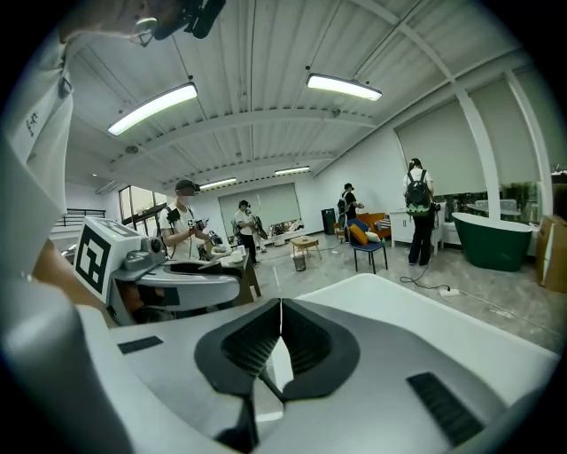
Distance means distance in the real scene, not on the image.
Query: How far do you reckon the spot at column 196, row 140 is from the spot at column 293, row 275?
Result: 10.1 ft
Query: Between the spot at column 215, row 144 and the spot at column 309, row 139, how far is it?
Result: 7.3 ft
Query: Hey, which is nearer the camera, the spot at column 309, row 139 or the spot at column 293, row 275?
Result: the spot at column 293, row 275
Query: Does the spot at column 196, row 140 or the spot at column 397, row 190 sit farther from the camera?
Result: the spot at column 397, row 190
